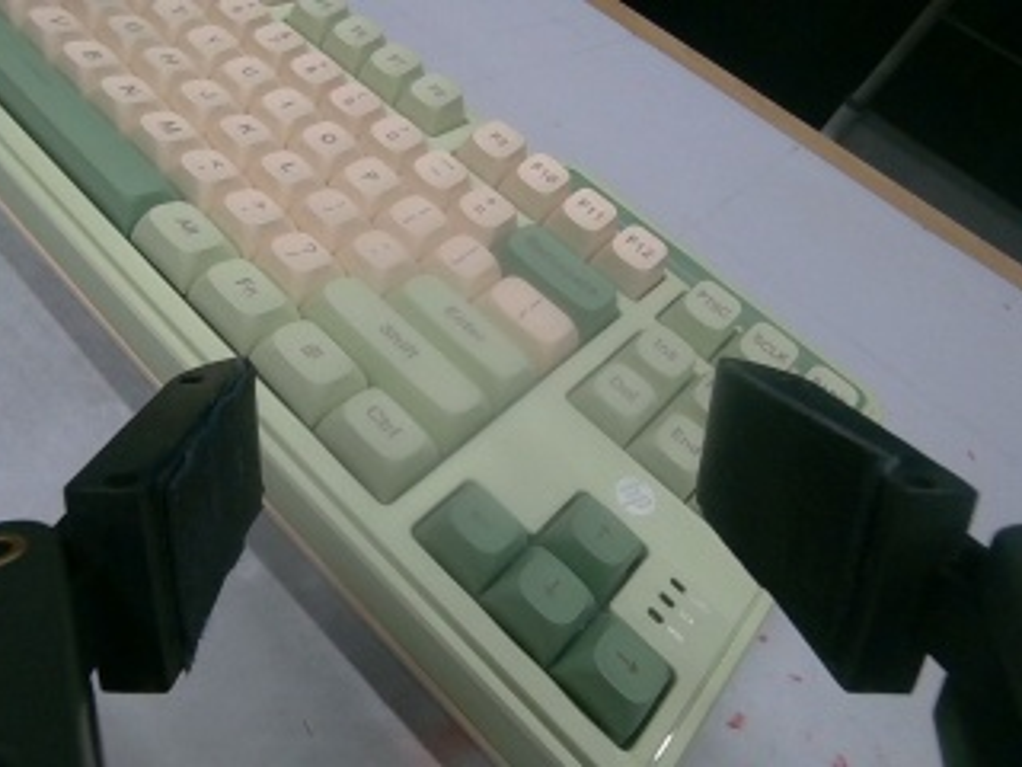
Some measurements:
For my lab report, what is the width of the green arrow key located at (550, 583)?
Options: 32 millimeters | 17 millimeters
17 millimeters
Give me the range from the camera to the green arrow key located at (550, 583).
Options: 136 millimeters | 71 millimeters | 37 millimeters | 19 millimeters
136 millimeters
